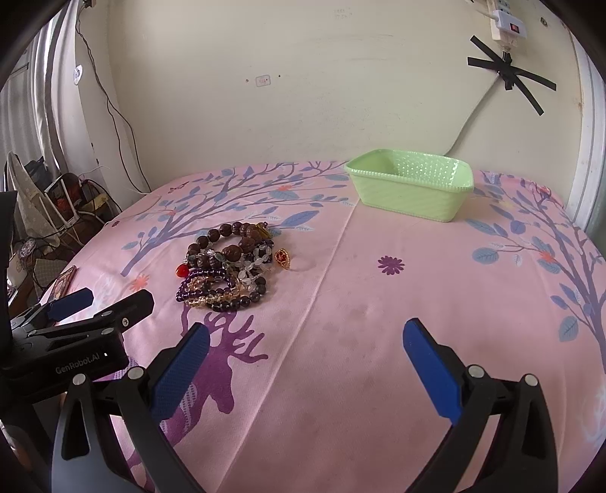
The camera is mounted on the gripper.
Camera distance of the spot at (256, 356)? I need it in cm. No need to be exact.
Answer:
16 cm.
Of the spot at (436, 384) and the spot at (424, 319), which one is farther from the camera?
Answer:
The spot at (424, 319).
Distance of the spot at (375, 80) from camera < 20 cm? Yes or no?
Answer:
No.
